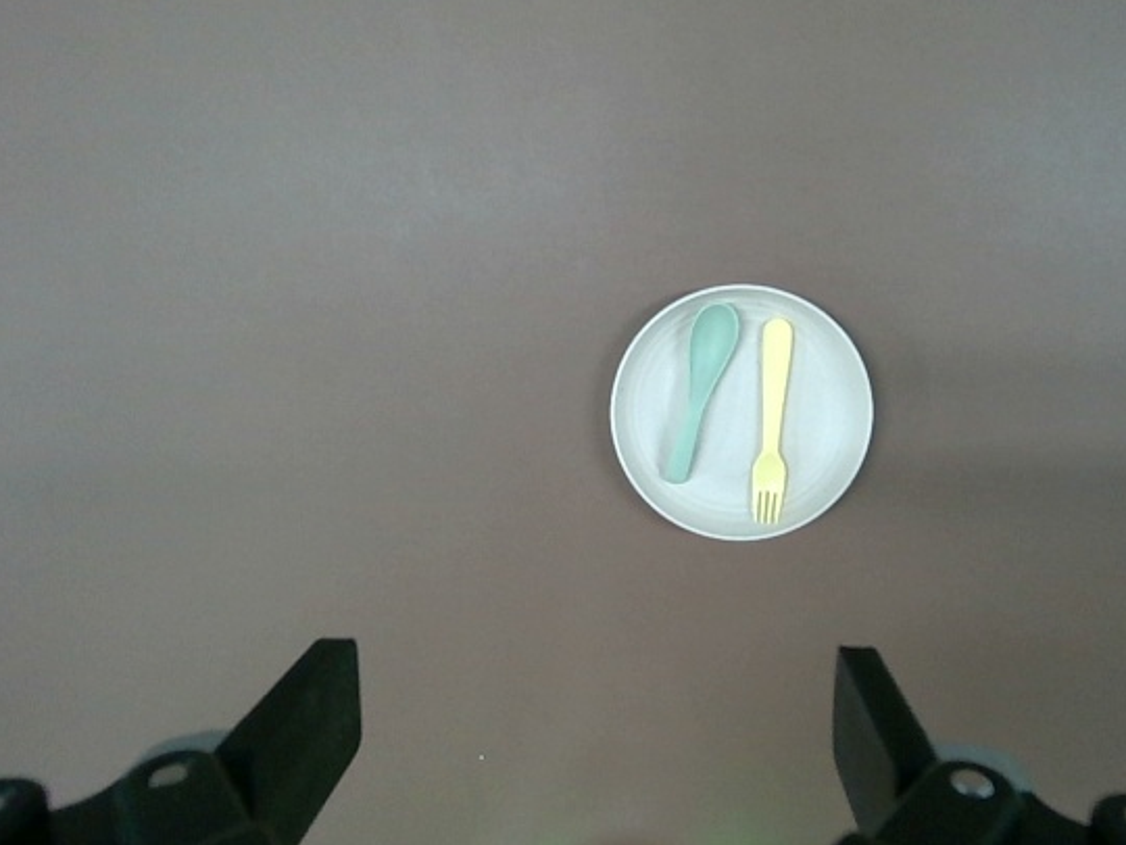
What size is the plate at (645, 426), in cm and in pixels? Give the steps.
Actual size ≈ 20.3 cm
Edges: (609, 413), (872, 413)
Size in pixels = 872 - 609 = 263 px
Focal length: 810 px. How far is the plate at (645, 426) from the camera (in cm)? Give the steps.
Depth = focal length * actual size / size in pixels = 810 * 20.3 / 263 = 62.5 cm
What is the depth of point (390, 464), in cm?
66.1
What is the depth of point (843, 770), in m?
0.143
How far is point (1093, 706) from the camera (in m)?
0.660
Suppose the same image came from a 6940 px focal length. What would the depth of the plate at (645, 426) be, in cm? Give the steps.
Depth = focal length * actual size / size in pixels = 6940 * 20.3 / 263 = 535.7 cm
